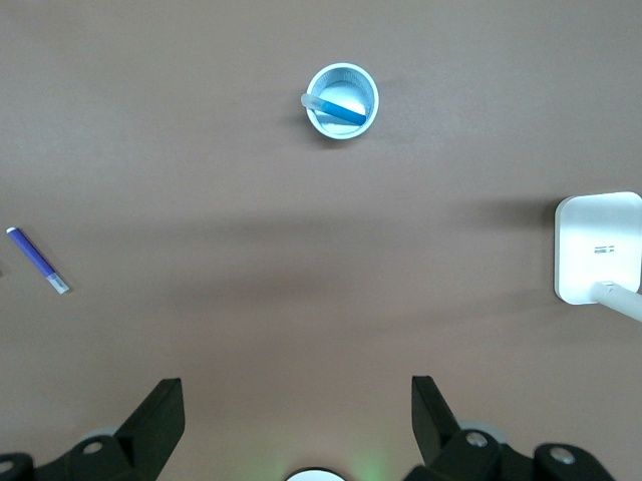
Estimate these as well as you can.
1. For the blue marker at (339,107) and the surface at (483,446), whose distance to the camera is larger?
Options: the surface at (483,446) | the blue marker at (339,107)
the blue marker at (339,107)
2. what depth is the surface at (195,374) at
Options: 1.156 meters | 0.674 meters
0.674 meters
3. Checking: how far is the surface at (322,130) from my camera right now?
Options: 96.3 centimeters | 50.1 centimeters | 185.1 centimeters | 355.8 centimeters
50.1 centimeters
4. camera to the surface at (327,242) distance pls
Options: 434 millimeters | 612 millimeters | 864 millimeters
612 millimeters
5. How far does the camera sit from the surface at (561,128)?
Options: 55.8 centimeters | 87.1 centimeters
55.8 centimeters
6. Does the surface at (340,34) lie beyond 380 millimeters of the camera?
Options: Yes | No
Yes
